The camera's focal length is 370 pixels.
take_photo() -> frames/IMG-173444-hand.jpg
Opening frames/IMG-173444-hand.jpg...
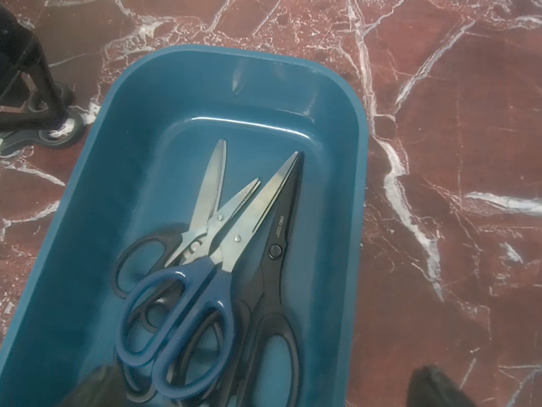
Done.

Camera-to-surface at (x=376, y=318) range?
24.6 centimetres
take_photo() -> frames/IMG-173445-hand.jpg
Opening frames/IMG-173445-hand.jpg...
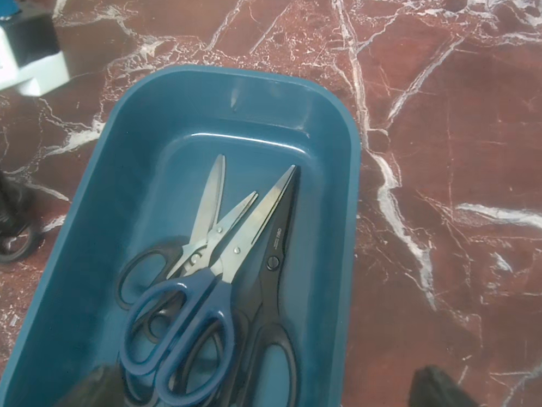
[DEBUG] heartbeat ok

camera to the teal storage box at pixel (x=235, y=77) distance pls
25.0 centimetres
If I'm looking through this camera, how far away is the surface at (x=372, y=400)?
23.9 centimetres
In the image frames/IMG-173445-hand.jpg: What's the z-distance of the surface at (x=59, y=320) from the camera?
21.4 centimetres
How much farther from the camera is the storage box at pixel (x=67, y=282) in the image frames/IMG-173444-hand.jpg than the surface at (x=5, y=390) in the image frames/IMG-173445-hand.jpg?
2.8 centimetres
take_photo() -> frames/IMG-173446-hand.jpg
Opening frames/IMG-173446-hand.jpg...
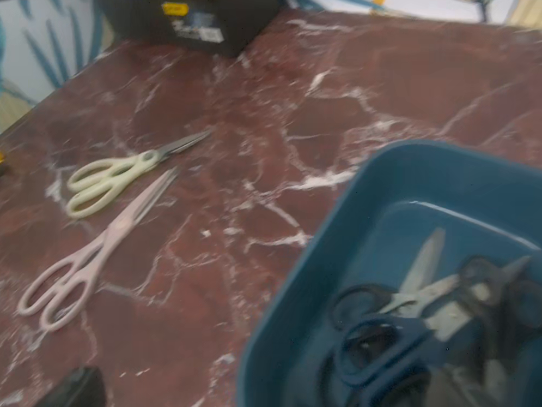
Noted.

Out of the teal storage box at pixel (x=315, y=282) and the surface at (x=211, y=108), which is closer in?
the teal storage box at pixel (x=315, y=282)
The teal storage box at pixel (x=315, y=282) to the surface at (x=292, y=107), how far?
24.8 centimetres
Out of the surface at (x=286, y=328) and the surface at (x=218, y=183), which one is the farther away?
the surface at (x=218, y=183)
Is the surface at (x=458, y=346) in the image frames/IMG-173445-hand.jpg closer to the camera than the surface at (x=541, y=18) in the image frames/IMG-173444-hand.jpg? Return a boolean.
true
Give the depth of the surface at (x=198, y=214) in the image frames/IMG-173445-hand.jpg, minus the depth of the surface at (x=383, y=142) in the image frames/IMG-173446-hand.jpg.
-12.1 centimetres
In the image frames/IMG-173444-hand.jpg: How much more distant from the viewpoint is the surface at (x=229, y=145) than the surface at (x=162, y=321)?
4.6 centimetres
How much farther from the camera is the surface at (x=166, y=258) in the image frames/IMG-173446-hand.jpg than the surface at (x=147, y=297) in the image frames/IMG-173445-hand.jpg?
14.2 centimetres
